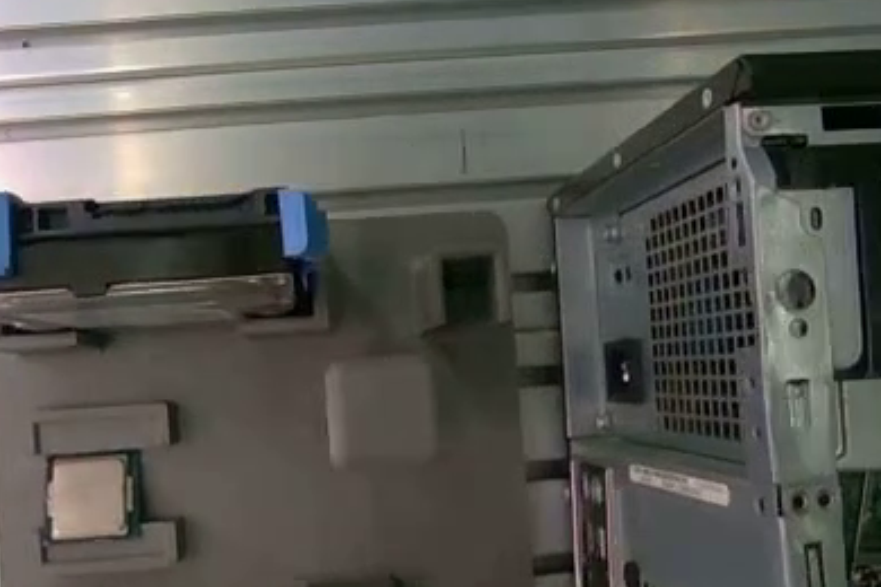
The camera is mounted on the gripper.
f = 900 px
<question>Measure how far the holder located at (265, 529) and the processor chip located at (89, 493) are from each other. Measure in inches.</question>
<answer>Approximately 2.8 inches</answer>
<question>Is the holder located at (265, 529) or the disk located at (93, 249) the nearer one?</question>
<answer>The disk</answer>
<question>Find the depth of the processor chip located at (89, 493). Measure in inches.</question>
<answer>Approximately 14.0 inches</answer>
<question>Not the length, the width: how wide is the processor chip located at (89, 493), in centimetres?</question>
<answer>Approximately 3.8 centimetres</answer>
